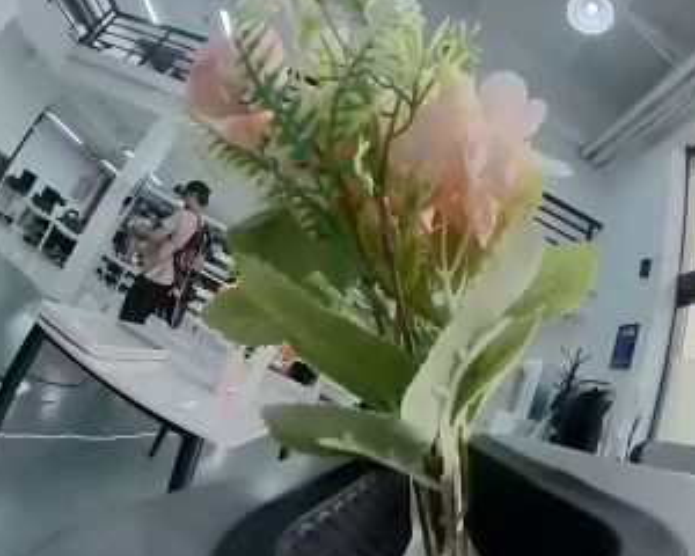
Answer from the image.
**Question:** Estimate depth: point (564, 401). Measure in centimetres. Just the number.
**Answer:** 230.3

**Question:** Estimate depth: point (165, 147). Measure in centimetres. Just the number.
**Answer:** 345.5

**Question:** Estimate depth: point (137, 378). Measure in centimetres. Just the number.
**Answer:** 74.7

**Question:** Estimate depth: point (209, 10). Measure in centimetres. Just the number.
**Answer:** 517.2

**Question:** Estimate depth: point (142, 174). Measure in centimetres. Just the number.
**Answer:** 337.4

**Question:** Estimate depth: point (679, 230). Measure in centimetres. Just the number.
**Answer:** 230.2

